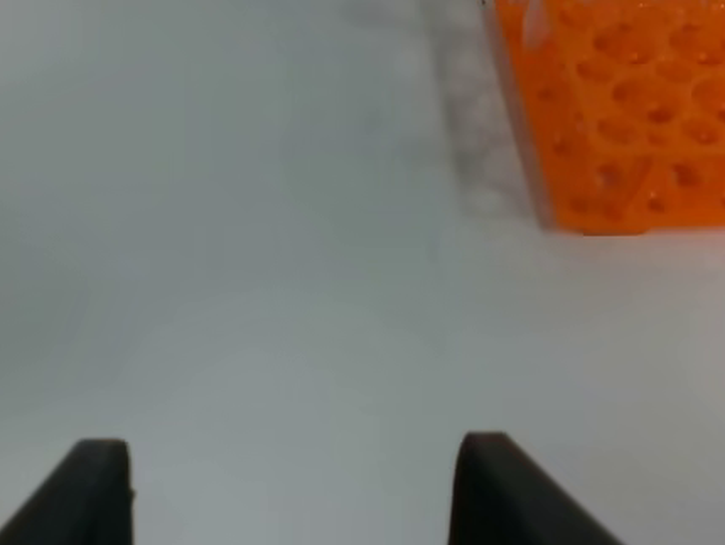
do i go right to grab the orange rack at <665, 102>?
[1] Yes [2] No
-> 1
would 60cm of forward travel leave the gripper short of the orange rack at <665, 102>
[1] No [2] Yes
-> 1
